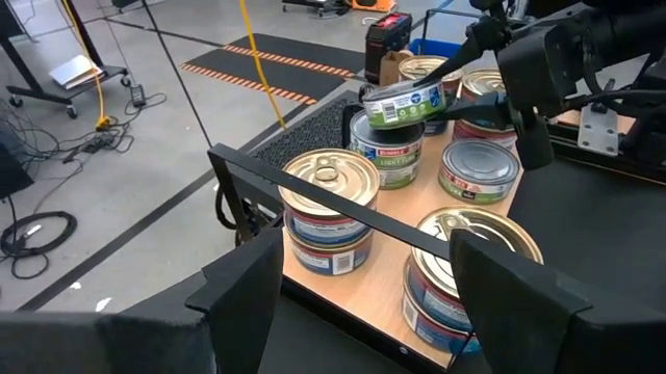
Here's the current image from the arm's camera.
How far in front of the tool tip does the matching green can at pixel (x=387, y=154) sit along the tool axis, ignoring sideways offset? (Unit: cm) Tell me briefly.
Answer: 25.9 cm from the fingertips.
Find the left/right offset of the matching green can at pixel (x=387, y=154) relative to the tips of the gripper. (Unit: cm) Reply in plain English.
Answer: For the matching green can at pixel (x=387, y=154): 4.5 cm to the right.
